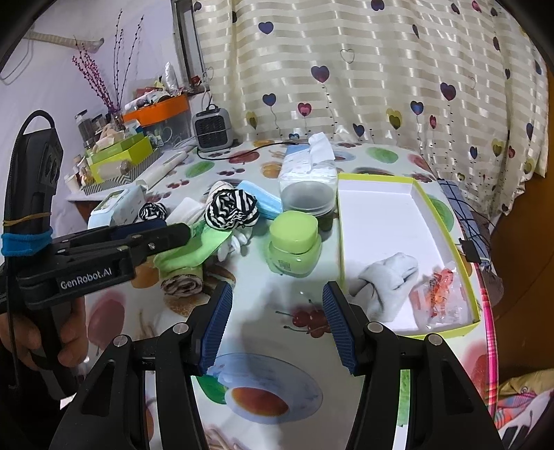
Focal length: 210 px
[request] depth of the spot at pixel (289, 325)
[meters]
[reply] Somewhere near 0.199 m.
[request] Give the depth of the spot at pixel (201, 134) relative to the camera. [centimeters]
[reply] Roughly 58.9 cm.
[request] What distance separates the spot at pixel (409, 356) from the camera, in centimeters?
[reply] 5.9 cm.
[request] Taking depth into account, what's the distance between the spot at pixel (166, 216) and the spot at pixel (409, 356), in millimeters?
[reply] Around 406 mm.
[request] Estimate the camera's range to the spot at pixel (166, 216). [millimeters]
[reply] 365 mm, roughly.
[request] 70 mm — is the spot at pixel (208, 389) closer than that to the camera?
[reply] no
